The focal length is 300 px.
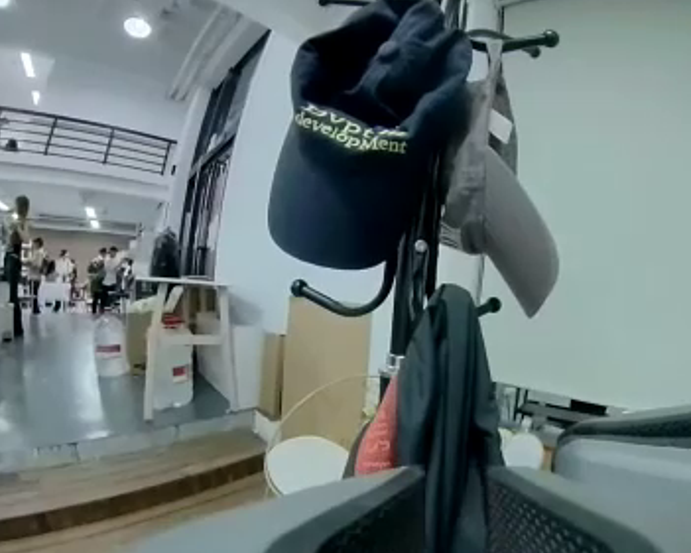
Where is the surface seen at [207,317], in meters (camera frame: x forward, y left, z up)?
(2.201, 0.998, -0.271)

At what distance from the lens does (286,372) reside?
159.6 centimetres

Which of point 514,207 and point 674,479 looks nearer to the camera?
point 674,479

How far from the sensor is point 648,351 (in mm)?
572

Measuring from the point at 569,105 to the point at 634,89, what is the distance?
26.3 centimetres

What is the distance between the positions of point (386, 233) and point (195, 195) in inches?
208.20

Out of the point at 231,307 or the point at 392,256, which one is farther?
the point at 231,307

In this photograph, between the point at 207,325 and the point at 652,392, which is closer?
the point at 652,392

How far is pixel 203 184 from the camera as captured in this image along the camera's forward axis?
4.604 m

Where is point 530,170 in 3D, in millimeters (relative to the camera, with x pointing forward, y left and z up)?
(972, -670, 439)

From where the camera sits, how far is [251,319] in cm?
202.8

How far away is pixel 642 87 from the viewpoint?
65.8cm

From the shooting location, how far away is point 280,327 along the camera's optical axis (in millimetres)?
1744

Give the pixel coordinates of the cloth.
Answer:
(447,418)

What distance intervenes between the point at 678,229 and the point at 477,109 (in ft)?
3.121

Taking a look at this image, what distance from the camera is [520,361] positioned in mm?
889

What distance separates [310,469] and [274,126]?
213.4cm

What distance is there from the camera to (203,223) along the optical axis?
428.8cm
